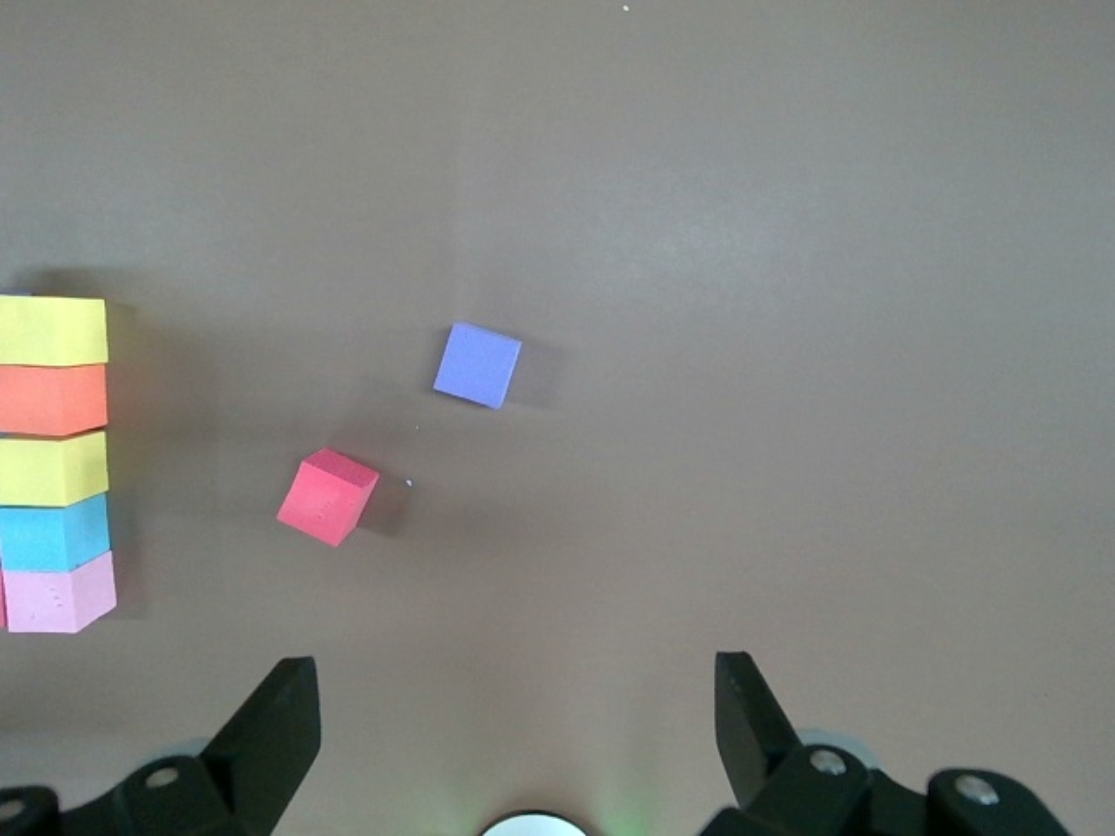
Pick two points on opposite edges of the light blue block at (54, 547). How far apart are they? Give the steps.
Real size ≈ 5.8 cm
Opposite edges: (50, 510), (58, 572)
Size in pixels = √((58 − 50)² + (572 − 510)²) = 63 px
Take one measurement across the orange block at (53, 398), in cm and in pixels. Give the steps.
Real size ≈ 6.1 cm
Opposite edges: (53, 369), (54, 437)
Size in pixels = √((54 − 53)² + (437 − 369)²) = 68 px
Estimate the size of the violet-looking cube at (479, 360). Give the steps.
Real size ≈ 6.2 cm
Opposite edges: (467, 400), (488, 331)
Size in pixels = √((488 − 467)² + (400 − 331)²) = 72 px
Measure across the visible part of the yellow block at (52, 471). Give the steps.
Real size ≈ 6.0 cm
Opposite edges: (51, 440), (55, 506)
Size in pixels = √((55 − 51)² + (506 − 440)²) = 66 px
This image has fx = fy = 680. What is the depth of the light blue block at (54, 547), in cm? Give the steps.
Depth = focal length × real size ÷ size in pixels = 680 × 5.8 ÷ 63 = 62.6 cm
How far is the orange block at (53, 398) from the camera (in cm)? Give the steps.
Depth = focal length × real size ÷ size in pixels = 680 × 6.1 ÷ 68 = 61.0 cm
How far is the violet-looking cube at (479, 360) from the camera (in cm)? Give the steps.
Depth = focal length × real size ÷ size in pixels = 680 × 6.2 ÷ 72 = 58.6 cm
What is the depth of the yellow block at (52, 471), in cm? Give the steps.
Depth = focal length × real size ÷ size in pixels = 680 × 6.0 ÷ 66 = 61.8 cm
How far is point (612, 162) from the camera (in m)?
0.61
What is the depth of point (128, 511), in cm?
66.5
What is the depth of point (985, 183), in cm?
61.5
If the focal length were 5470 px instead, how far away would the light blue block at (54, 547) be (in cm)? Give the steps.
Depth = focal length × real size ÷ size in pixels = 5470 × 5.8 ÷ 63 = 503.6 cm
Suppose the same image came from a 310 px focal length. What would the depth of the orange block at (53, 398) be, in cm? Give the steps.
Depth = focal length × real size ÷ size in pixels = 310 × 6.1 ÷ 68 = 27.8 cm
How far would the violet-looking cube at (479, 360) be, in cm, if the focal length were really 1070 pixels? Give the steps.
Depth = focal length × real size ÷ size in pixels = 1070 × 6.2 ÷ 72 = 92.1 cm
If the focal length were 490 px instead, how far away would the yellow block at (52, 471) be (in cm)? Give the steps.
Depth = focal length × real size ÷ size in pixels = 490 × 6.0 ÷ 66 = 44.5 cm
